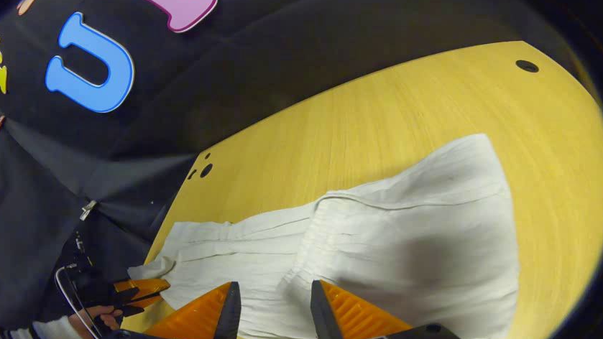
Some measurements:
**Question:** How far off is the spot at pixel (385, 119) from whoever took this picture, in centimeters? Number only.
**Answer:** 34.5

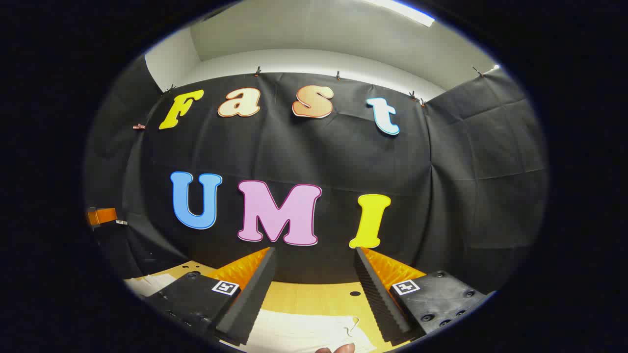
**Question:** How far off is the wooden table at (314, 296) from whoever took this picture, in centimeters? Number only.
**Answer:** 54.6

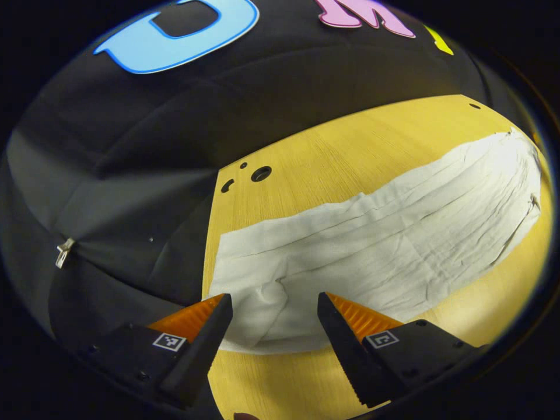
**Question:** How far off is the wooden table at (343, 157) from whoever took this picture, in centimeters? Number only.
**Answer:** 37.6

